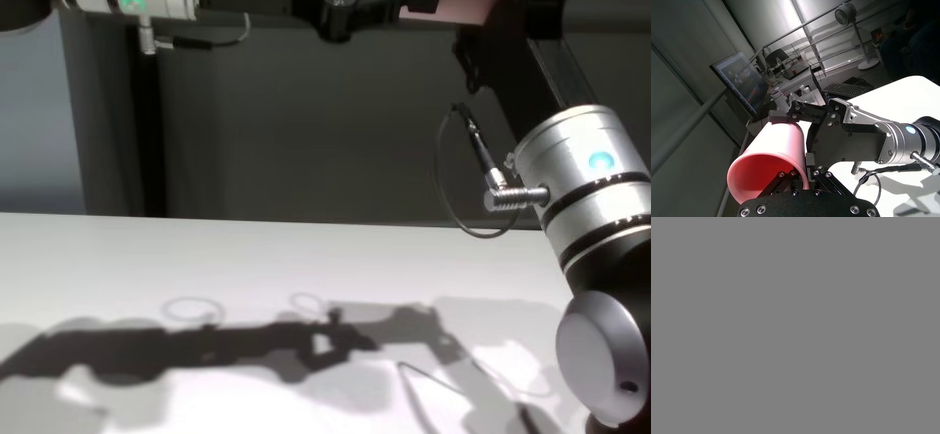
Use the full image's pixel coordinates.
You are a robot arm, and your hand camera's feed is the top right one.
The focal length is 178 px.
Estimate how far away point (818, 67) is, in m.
3.317
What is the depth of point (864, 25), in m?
2.753
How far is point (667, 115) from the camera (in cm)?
96.1
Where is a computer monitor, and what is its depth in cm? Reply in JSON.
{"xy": [739, 86], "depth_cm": 101.5}
